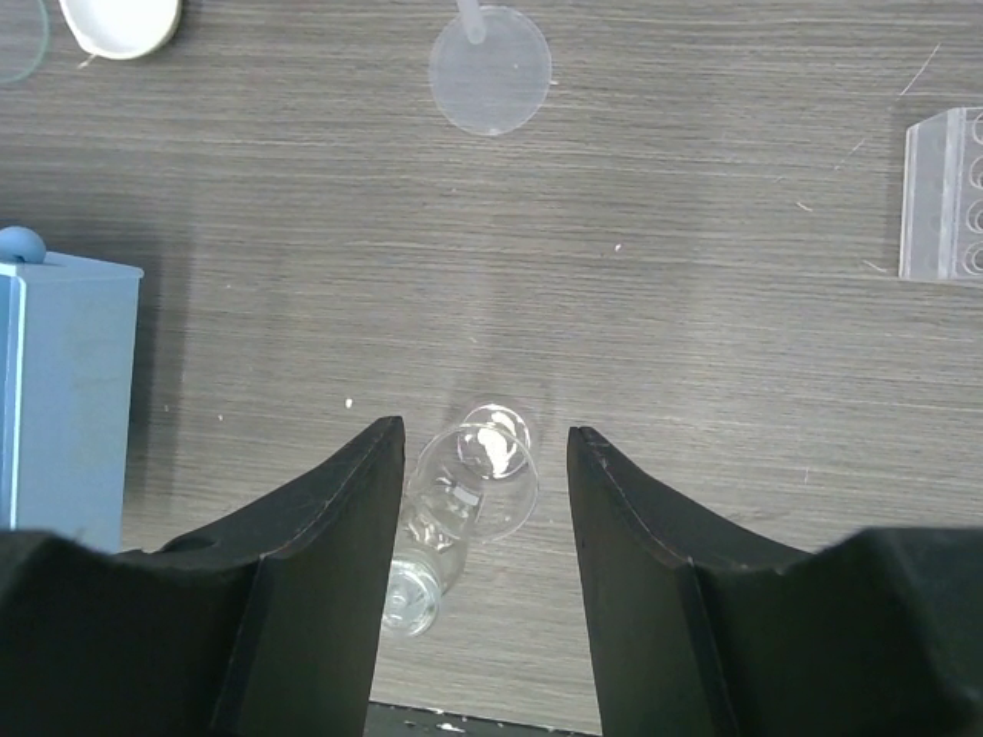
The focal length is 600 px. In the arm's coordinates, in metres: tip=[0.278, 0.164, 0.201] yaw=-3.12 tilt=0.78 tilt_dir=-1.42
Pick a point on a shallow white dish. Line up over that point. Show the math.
Shallow white dish: pixel (114, 29)
Where the gripper would land: (532, 366)
Offset right in the image ≈ -0.220 m
Offset up in the image ≈ 0.178 m
Image right, in the arm's axes = (cos(yaw), sin(yaw)) = (cos(-3.12), sin(-3.12)) = (-1.000, -0.022)
Image up, in the arm's axes = (-sin(yaw), cos(yaw)) = (0.022, -1.000)
Move = offset right * image right + offset up * image up = -0.220 * (-1.000, -0.022) + 0.178 * (0.022, -1.000) = (0.224, -0.173) m
Goal = tip + move = (0.278, 0.164) + (0.224, -0.173) = (0.502, -0.009) m
Distance to move = sqrt(0.224^2 + (-0.173)^2) = 0.283 m
Lined up before moving (within 0.02 m)? 0.283 >= 0.02, so no
